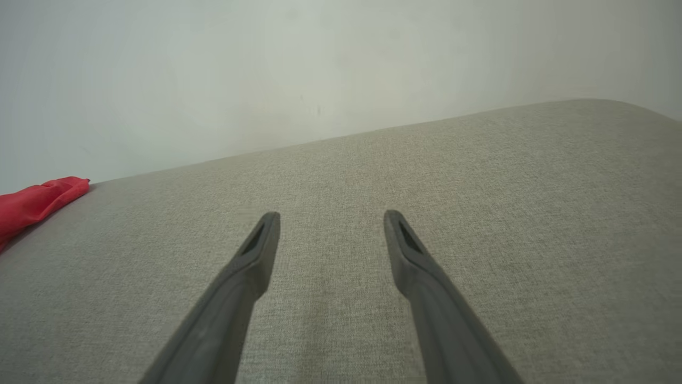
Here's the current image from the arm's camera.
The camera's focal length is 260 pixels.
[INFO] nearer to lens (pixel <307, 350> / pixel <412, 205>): pixel <307, 350>
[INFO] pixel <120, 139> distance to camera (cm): 55.3
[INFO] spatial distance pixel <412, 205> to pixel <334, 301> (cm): 9.7
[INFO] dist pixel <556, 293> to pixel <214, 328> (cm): 16.5
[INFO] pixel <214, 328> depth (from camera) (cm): 6.1
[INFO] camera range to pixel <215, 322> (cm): 6.2
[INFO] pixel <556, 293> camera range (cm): 13.5
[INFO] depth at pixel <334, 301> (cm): 15.5
